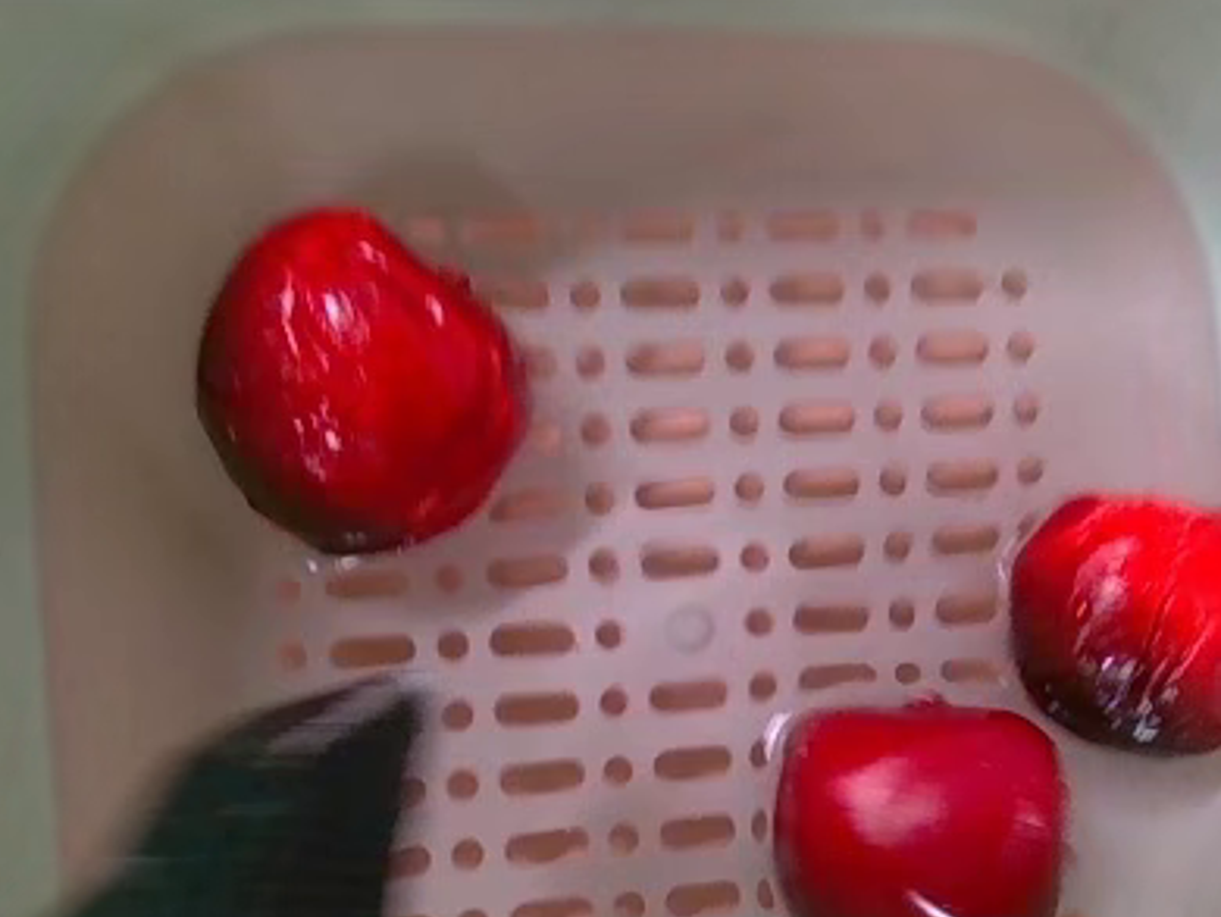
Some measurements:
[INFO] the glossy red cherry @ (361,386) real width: 3 cm
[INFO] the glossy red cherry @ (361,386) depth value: 12 cm
